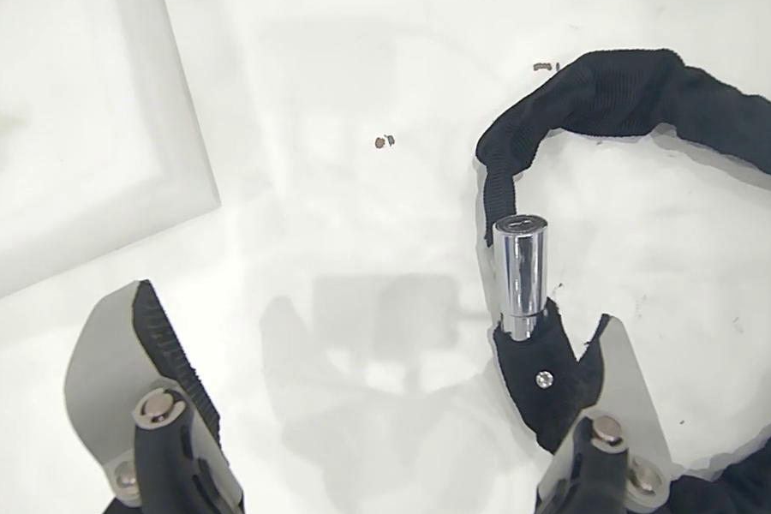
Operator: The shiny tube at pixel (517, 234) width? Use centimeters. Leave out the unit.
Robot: 1.7
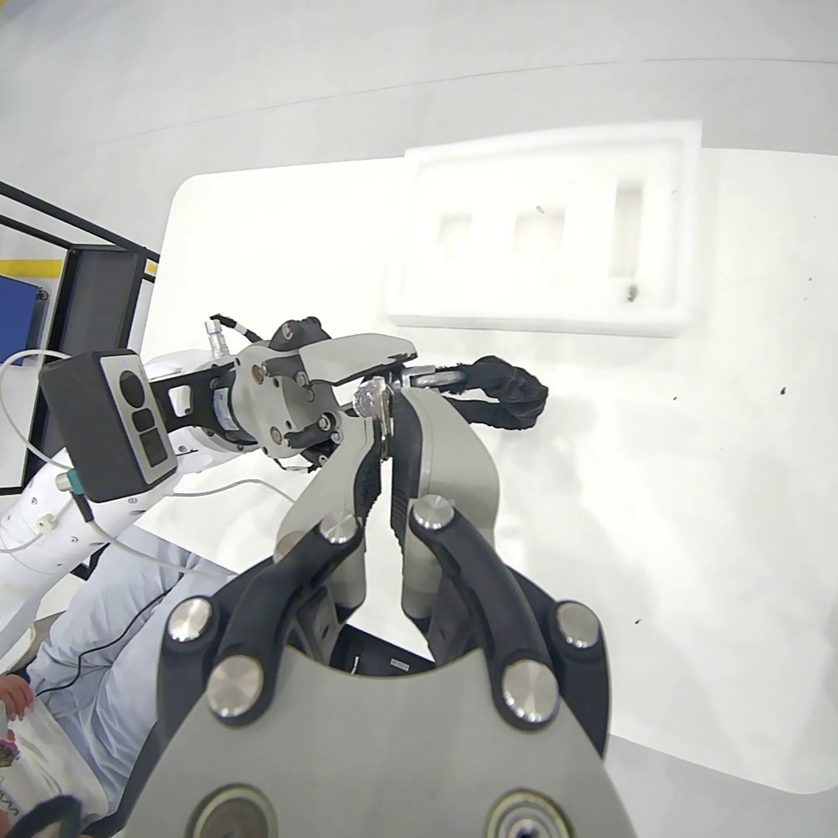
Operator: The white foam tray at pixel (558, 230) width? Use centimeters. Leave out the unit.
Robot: 21.1
